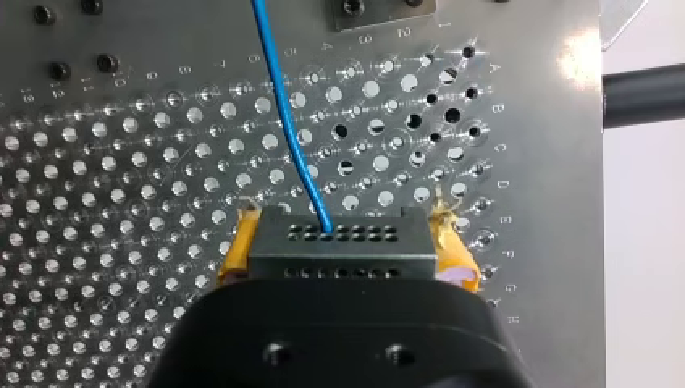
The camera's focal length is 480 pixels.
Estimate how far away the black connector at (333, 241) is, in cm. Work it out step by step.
Physical size ≈ 4.4 cm
Endpoints: (249, 241), (432, 243)
Size in the image = √((432 - 249)² + (243 - 241)²) = 183 px
Distance from the camera = focal length × physical size / size in the image = 480 × 4.4 / 183 = 11.5 cm
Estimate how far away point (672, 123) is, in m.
0.28
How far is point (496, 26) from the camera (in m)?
0.24
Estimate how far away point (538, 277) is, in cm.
27.2
